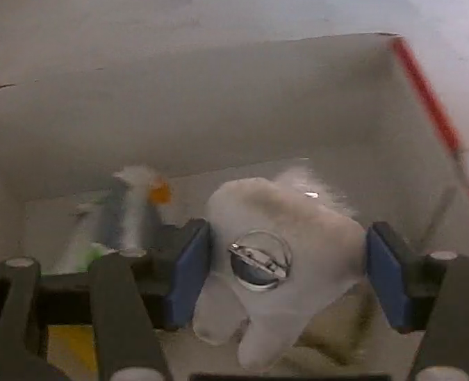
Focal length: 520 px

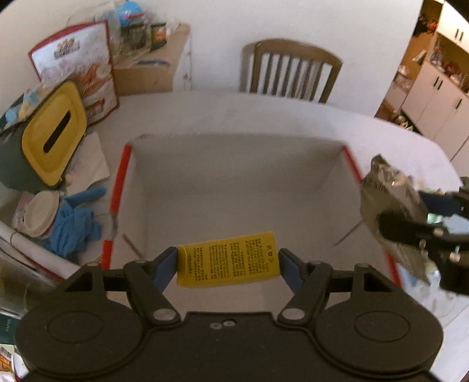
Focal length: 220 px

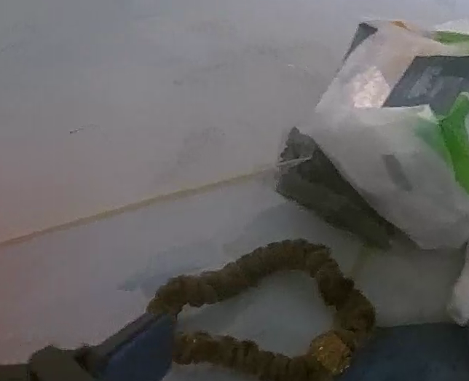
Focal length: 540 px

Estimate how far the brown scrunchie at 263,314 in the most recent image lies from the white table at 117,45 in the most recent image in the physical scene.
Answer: Roughly 207 mm.
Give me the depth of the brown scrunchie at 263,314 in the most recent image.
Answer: Estimated at 201 mm.
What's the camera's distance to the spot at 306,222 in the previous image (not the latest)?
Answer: About 309 mm from the camera.
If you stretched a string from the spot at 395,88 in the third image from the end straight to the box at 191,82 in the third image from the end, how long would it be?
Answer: Roughly 130 mm in a straight line.
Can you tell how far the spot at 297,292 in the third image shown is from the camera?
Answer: Its depth is about 205 mm.
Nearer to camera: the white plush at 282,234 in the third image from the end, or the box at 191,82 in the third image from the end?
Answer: Closer: the white plush
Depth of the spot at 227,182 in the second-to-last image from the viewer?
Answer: That's 304 mm.
